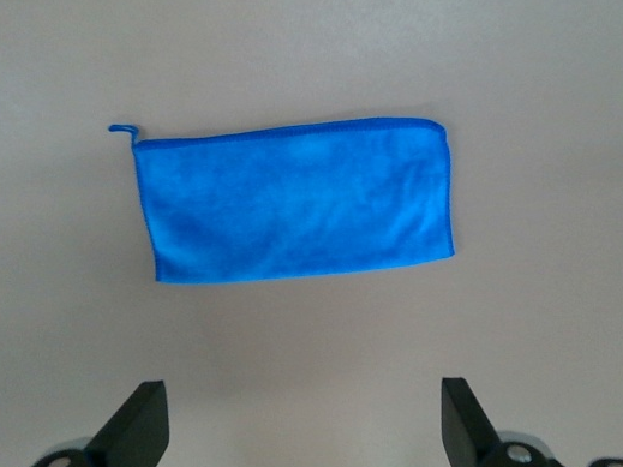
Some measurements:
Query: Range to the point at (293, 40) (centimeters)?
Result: Estimated at 40.3 centimetres.
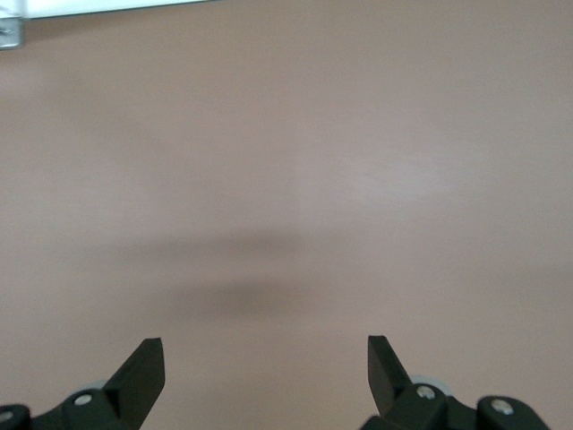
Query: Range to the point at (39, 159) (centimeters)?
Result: Estimated at 51.0 centimetres.
